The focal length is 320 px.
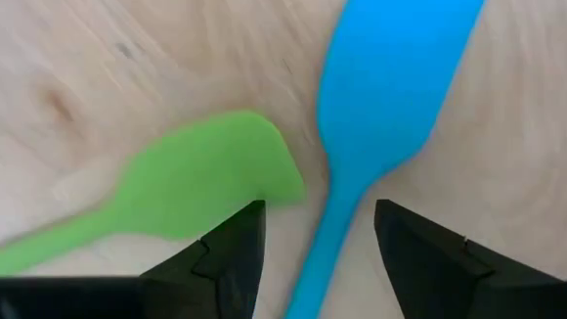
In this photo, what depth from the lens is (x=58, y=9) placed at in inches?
3.99

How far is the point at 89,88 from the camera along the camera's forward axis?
0.11 meters

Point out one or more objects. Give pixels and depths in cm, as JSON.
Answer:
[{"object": "blue spatula", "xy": [385, 97], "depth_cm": 10.1}, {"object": "green spatula", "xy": [199, 192], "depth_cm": 11.5}]

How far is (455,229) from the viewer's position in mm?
114

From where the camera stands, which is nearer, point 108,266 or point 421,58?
point 421,58

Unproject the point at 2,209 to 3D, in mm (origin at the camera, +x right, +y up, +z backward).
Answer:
(-111, -20, -126)

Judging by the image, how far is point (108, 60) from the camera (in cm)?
10.5

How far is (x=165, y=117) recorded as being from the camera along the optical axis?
10.9cm

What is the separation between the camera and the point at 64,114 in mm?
112

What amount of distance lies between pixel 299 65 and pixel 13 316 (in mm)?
88

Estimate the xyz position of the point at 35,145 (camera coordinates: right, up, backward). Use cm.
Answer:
(-9.1, 0.5, -11.6)

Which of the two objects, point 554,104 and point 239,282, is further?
point 554,104

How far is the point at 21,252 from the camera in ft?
0.42

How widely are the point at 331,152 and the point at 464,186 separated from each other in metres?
0.05

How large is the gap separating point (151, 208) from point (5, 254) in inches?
2.71

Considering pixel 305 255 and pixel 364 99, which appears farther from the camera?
pixel 305 255

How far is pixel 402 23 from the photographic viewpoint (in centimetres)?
9.4

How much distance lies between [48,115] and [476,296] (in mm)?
137
